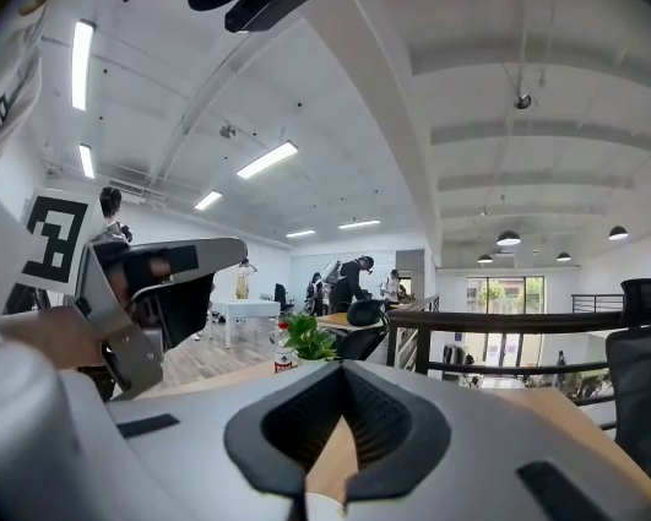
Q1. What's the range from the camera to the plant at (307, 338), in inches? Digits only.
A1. 24.3

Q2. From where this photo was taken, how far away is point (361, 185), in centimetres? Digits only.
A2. 434.9

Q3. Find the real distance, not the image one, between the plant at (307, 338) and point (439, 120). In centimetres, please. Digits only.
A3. 341.8

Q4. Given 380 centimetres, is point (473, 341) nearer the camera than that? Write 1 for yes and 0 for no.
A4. 0

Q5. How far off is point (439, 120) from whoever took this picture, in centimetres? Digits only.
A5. 218.9

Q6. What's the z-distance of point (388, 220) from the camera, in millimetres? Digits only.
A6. 5589

